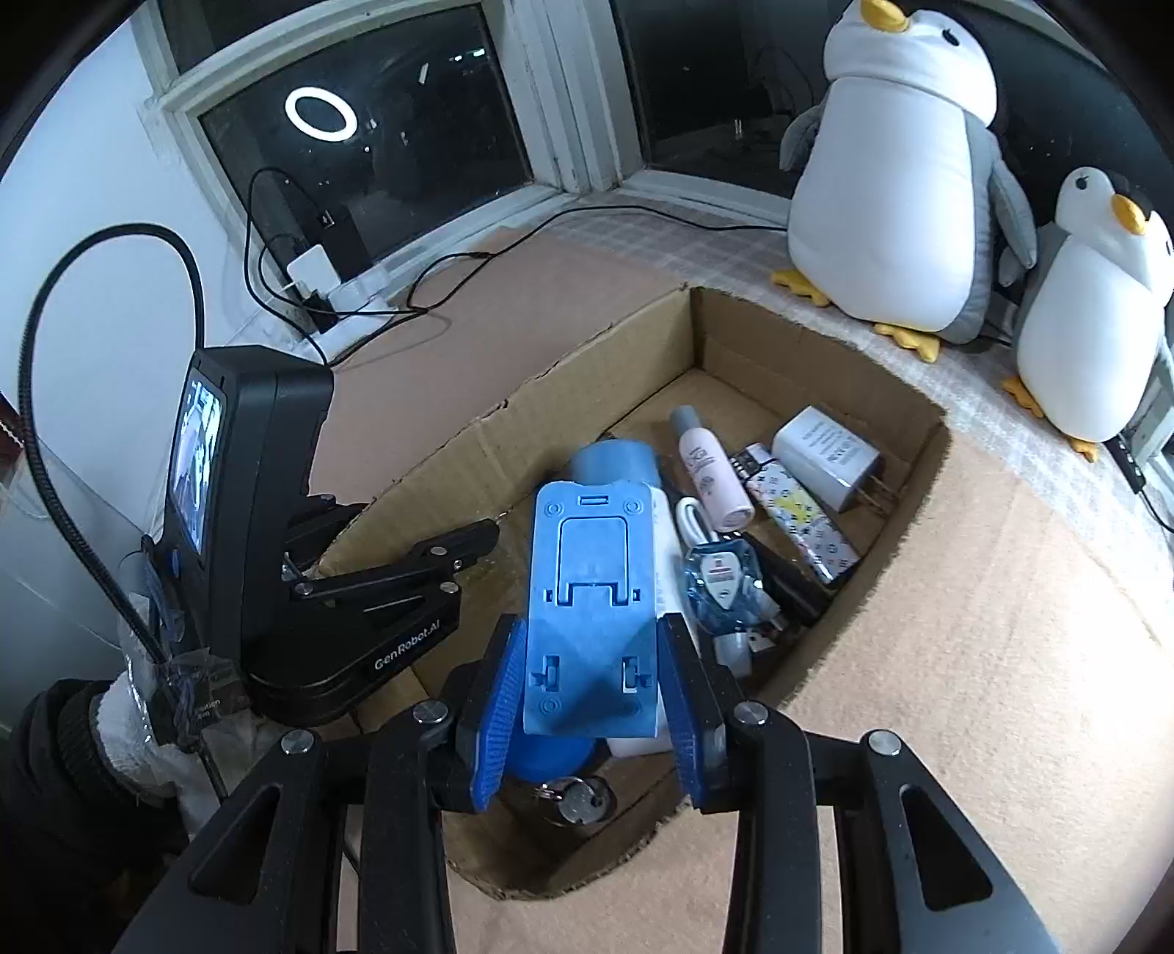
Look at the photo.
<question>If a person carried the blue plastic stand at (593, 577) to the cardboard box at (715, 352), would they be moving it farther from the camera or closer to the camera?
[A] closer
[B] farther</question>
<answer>B</answer>
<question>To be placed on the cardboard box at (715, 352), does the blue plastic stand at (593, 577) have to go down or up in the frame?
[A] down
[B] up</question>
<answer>B</answer>
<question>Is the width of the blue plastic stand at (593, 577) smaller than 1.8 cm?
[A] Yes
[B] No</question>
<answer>B</answer>
